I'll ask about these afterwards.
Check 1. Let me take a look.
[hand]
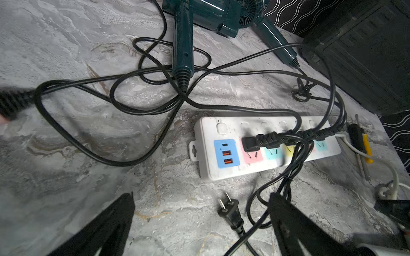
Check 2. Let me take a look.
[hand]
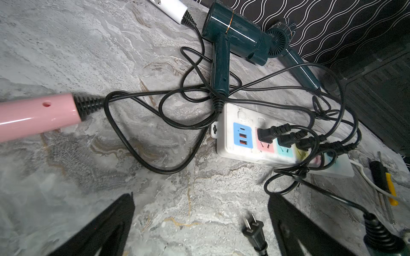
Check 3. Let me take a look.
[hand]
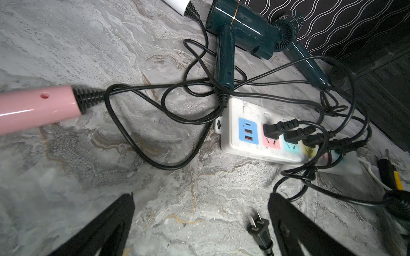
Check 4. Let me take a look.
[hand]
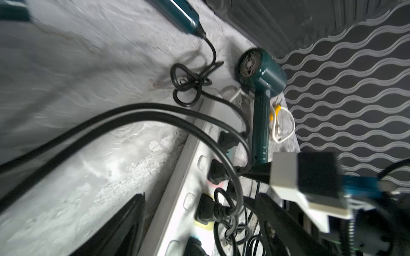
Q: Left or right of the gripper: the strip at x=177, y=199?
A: left
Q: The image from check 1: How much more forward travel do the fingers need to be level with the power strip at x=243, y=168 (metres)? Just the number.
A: 0.082
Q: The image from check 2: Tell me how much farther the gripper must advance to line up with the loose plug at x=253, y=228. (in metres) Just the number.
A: 0.047
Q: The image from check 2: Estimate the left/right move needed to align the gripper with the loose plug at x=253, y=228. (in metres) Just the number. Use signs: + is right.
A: 0.068
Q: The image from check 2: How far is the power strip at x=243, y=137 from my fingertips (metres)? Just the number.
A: 0.142
